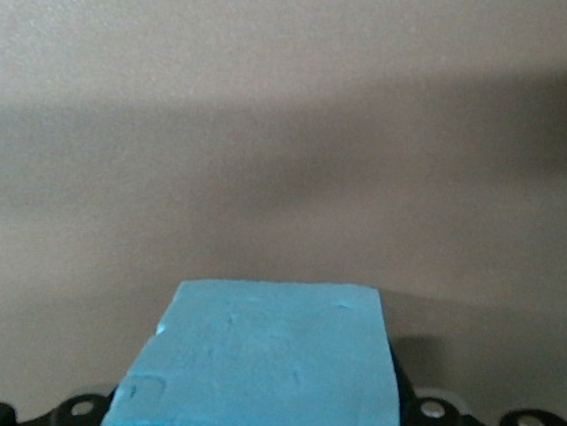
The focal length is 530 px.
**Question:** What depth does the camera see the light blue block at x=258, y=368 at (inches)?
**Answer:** 4.6 in.

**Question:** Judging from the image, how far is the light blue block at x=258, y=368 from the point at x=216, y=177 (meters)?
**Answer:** 0.052 m.

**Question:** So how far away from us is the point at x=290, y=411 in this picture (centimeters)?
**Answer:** 10.4 cm.

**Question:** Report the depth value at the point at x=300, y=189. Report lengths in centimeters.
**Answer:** 14.2 cm.

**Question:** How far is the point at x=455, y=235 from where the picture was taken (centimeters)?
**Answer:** 14.3 cm.

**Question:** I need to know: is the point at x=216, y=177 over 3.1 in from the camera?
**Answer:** Yes.

